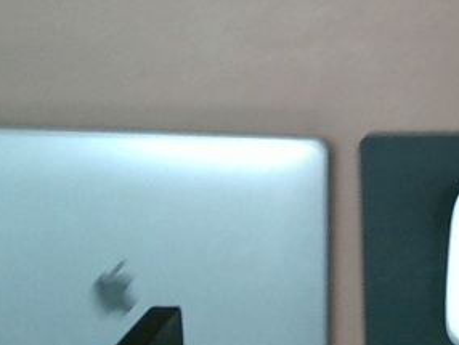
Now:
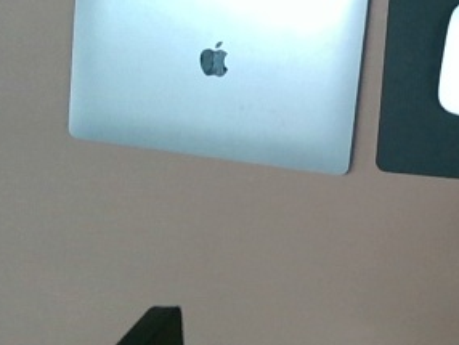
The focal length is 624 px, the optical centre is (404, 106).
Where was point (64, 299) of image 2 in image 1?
out of view
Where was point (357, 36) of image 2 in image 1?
[316, 242]
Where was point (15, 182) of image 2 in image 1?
out of view
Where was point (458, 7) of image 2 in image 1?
out of view
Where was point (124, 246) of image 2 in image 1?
out of view
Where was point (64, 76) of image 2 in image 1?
out of view
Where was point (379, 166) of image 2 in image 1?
out of view
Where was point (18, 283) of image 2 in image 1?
out of view
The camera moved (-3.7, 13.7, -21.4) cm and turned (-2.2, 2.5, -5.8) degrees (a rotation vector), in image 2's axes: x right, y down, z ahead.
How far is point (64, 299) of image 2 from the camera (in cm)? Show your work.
Match in image 1: out of view, so can't triangulate
Estimated depth ≈ 68.4 cm
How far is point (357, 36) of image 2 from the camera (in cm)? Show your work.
Match in image 1: (316, 242)
Lens distortion: small
Without the rotation = (316, 242) rotated by (2.2, -2.5, 5.8) degrees = (277, 207)
Parallax in y = 207 − 36 = 171 px
Pixels from centre = 207 − 106 = 101 px
Depth = (focal length × move down − pixels from centre × move ahead) / parallax = (624 × 13.7 − 101 × (-21.4)) / 171 = (8548.8 − (-2161.4)) / 171 = 10710.2 / 171 = 62.6 cm
